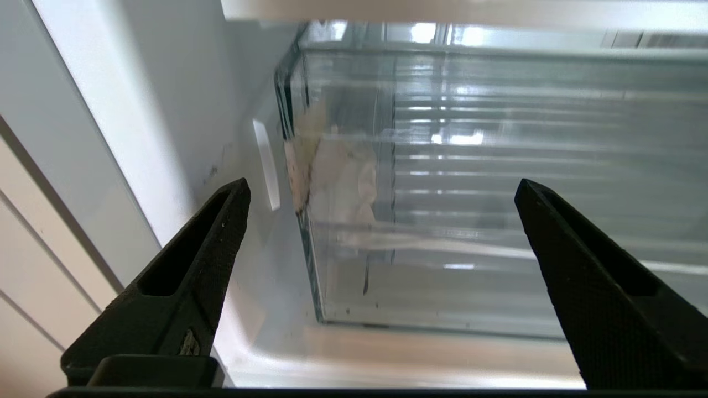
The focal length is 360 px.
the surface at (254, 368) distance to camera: 7.5 in
